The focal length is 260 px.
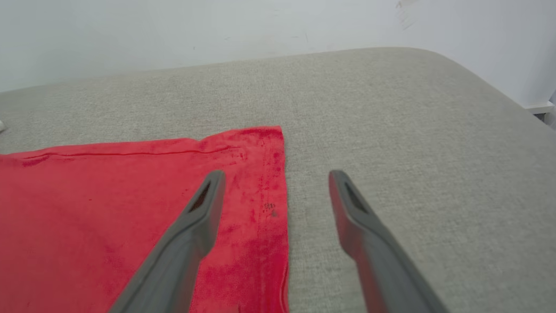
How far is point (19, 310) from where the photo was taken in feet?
0.435

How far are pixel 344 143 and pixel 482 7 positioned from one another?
574mm

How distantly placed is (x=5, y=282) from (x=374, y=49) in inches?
18.16

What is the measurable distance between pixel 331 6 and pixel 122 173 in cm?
48.9

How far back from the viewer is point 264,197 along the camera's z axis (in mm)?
177

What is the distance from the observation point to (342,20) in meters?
0.528

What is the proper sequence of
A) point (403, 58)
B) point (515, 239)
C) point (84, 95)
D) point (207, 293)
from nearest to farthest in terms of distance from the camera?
point (207, 293), point (515, 239), point (84, 95), point (403, 58)

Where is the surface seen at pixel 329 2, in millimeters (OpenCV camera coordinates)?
(99, -294, 505)

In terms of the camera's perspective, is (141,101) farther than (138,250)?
Yes

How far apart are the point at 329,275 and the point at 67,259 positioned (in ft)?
0.517

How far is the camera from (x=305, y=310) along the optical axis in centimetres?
13.5

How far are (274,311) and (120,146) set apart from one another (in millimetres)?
185

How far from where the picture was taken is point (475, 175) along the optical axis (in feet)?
0.646

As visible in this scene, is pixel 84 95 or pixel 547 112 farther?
pixel 547 112

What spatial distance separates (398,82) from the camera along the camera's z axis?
0.983ft

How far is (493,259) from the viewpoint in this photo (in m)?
0.152

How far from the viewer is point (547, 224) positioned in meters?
0.167

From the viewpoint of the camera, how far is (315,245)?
0.159 meters

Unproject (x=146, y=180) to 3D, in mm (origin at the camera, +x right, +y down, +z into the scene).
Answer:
(-99, 18, 193)

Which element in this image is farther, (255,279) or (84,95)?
(84,95)

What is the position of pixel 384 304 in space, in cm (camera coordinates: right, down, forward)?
(2.6, 3.6, 6.2)

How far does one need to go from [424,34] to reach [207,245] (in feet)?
2.151

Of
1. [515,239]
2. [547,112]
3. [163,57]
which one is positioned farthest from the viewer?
[547,112]
